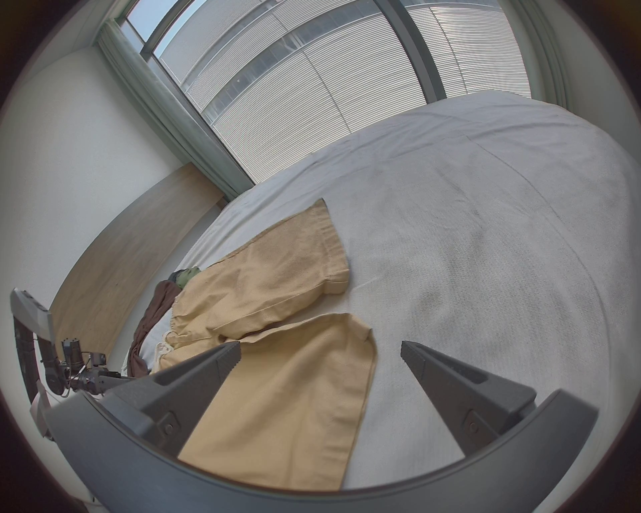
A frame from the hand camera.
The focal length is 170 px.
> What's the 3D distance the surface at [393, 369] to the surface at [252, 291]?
19.6cm
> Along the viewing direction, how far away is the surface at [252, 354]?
17.7cm
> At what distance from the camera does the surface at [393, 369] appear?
10.7cm
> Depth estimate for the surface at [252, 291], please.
23.0cm
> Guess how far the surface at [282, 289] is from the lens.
20.9cm
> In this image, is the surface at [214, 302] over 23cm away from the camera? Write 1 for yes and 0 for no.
1
